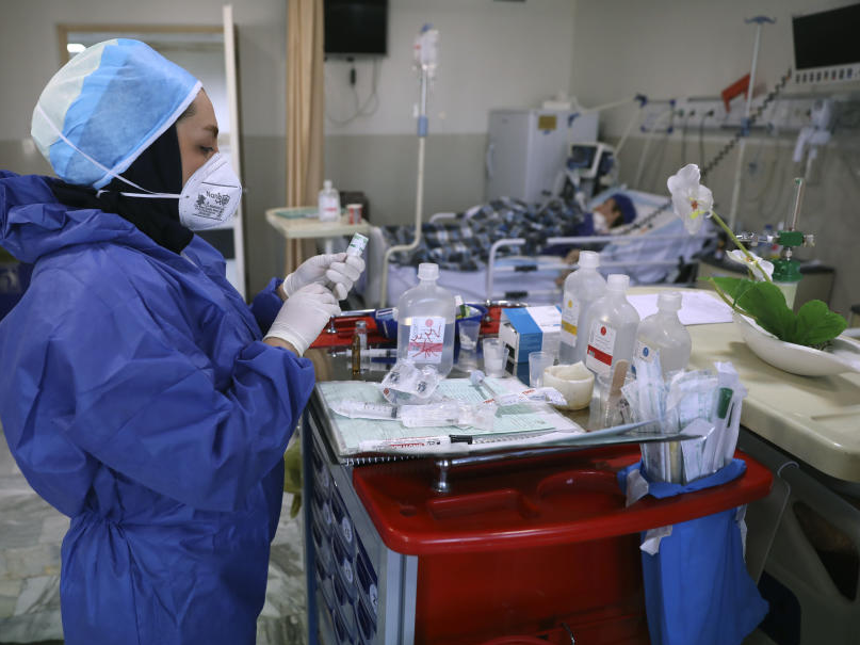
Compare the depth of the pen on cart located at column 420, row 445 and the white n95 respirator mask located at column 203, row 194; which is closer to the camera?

The pen on cart.

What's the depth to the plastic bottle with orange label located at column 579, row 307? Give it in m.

1.34 metres.

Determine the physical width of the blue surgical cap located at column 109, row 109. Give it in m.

0.22 metres.

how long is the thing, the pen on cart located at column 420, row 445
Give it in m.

0.14 metres.

